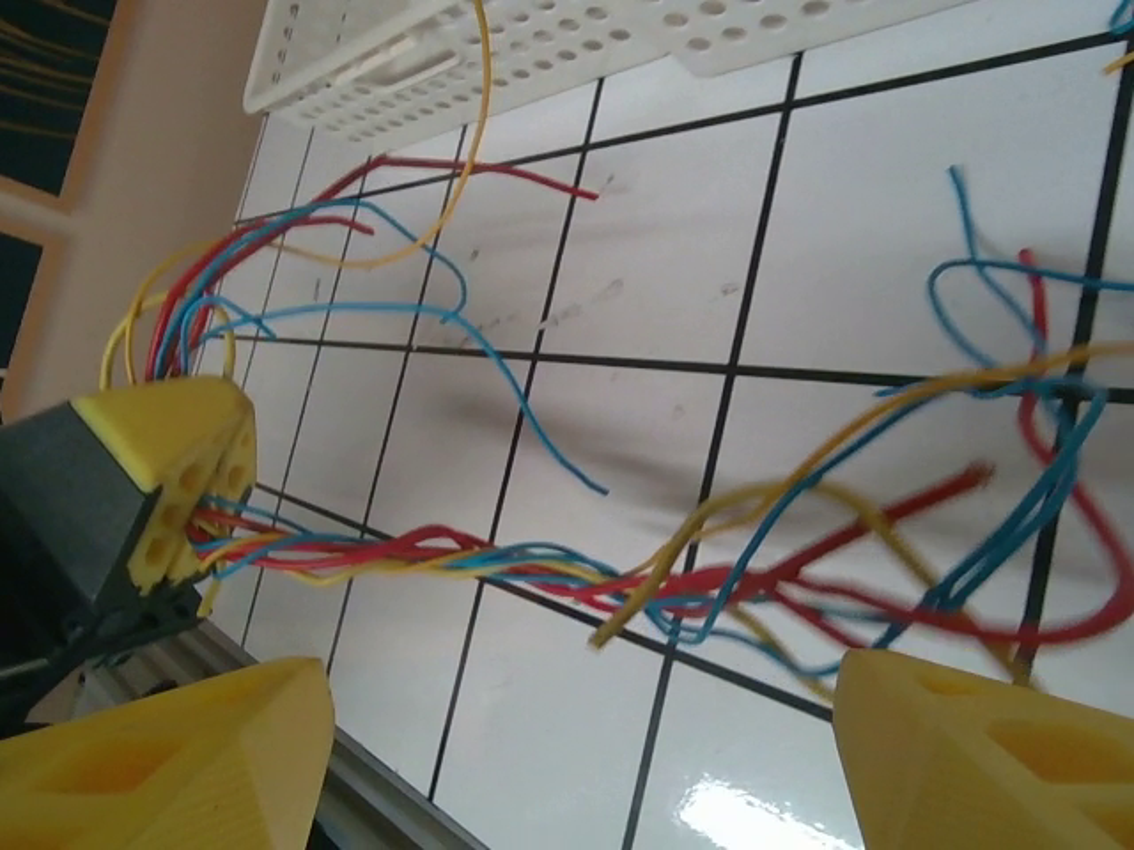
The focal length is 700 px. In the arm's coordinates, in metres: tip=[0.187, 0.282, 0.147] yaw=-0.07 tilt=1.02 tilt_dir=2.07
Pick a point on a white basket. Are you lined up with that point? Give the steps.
White basket: at (383, 71)
Going straight down, the gripper lands at: (911, 676)
Gap right in the picture ≈ -0.173 m
Gap up in the picture ≈ 0.280 m
Picture right, in the arm's axes = (cos(yaw), sin(yaw)) = (cos(-0.07), sin(-0.07)) = (0.998, -0.070)
Picture up, in the arm's axes = (-sin(yaw), cos(yaw)) = (0.070, 0.998)
Move = gap right · picture right + gap up · picture up = -0.173 · (0.998, -0.070) + 0.280 · (0.070, 0.998) = (-0.153, 0.292) m
New position = tip + move = (0.187, 0.282) + (-0.153, 0.292) = (0.034, 0.574) m
Length of the move = √((-0.153)² + 0.292²) = 0.330 m
Lined up (within 0.02 m)? 0.330 ≥ 0.02, so no
